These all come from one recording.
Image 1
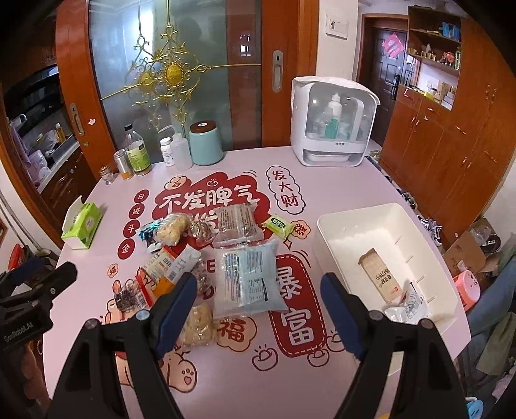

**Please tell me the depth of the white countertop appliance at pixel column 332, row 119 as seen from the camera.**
That's 51.4 centimetres.

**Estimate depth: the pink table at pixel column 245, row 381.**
Looks like 23.9 centimetres.

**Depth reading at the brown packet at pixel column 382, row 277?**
I'd estimate 33.9 centimetres.

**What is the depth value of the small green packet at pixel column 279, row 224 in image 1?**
Its depth is about 43.6 centimetres.

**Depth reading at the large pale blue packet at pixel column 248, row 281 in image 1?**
Maybe 32.9 centimetres.

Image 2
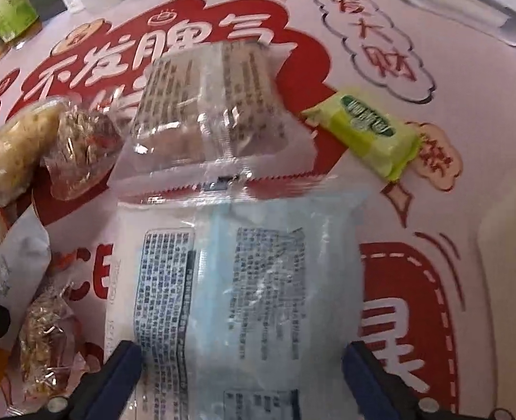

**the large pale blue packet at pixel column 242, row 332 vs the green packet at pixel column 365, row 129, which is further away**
The green packet is further.

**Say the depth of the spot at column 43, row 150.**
I'd estimate 15.9 centimetres.

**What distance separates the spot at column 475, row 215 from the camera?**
It's roughly 15.0 centimetres from the lens.

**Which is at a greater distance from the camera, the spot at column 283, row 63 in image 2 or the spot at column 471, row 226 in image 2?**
The spot at column 283, row 63 in image 2 is further away.

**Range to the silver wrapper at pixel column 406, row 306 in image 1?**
26.1 centimetres from the camera.

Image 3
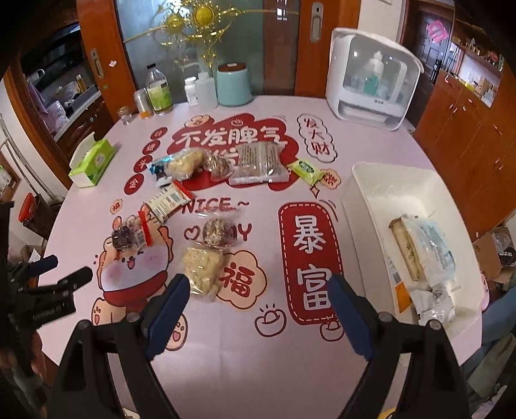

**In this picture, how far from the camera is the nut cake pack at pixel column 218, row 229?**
It's about 28.5 centimetres away.

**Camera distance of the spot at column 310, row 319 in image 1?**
Estimated at 31.0 centimetres.

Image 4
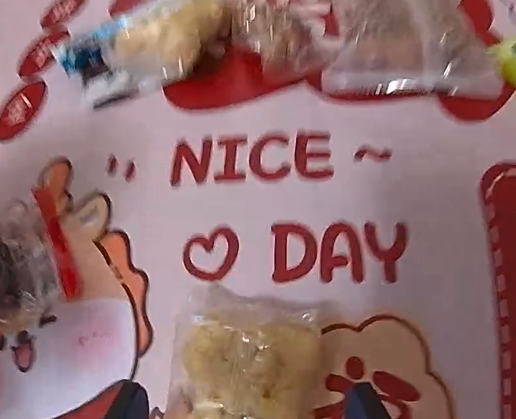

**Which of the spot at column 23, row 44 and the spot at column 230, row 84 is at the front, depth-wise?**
The spot at column 230, row 84.

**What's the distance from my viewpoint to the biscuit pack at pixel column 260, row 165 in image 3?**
I'd say 33.2 centimetres.

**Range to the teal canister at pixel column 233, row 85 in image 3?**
46.8 centimetres, roughly.

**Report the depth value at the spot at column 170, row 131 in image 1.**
About 61.6 centimetres.

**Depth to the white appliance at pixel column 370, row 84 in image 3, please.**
I'd say 38.7 centimetres.

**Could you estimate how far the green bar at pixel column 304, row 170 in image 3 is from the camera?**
Roughly 36.3 centimetres from the viewpoint.

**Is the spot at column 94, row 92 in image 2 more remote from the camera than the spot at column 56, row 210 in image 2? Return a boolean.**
True

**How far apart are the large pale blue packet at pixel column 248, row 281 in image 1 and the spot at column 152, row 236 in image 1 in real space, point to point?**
My estimate is 25.8 centimetres.

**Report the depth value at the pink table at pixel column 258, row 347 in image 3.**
Roughly 22.6 centimetres from the viewpoint.

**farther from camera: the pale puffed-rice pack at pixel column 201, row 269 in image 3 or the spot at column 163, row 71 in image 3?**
The spot at column 163, row 71 in image 3 is deeper.

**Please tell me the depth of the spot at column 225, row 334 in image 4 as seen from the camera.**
Roughly 15.6 centimetres.

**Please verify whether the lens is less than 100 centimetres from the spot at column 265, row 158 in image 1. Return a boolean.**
True

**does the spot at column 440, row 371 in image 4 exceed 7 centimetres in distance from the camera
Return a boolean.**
True

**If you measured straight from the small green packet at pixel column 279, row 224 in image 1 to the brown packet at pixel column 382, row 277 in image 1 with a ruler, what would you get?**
Close to 25.7 centimetres.

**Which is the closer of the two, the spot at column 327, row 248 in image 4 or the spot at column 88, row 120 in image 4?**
Should be the spot at column 327, row 248 in image 4.

